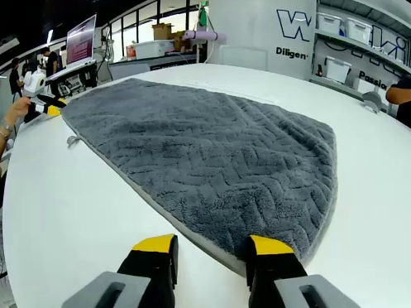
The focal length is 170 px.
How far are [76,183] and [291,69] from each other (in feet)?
8.767

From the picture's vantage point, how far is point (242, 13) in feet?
6.386

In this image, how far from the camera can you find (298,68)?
2.019 metres

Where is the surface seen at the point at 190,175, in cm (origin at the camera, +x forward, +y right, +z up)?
(16.9, -1.5, -2.1)

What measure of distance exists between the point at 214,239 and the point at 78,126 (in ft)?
1.094

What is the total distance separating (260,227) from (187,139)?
14.3 centimetres

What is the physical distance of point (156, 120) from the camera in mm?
273

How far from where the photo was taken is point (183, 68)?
0.919 m

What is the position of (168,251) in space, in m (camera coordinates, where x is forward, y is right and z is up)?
(0.084, -0.021, -0.053)

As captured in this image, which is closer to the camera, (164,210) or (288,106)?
(164,210)

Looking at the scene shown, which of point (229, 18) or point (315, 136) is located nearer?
point (315, 136)

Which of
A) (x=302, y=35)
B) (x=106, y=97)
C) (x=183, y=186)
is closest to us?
(x=183, y=186)

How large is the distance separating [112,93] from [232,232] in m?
0.510

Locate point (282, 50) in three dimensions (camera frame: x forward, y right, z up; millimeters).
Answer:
(2018, 1096, 1508)

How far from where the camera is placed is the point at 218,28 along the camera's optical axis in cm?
220.5

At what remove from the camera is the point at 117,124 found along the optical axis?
0.877ft

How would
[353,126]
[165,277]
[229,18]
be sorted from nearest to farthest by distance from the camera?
[165,277], [353,126], [229,18]

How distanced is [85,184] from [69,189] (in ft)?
0.078

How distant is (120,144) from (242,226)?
0.187 meters

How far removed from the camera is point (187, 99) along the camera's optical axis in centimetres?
37.2

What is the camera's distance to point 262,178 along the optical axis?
0.540 ft

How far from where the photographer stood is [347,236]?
106mm

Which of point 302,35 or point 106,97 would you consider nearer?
point 106,97
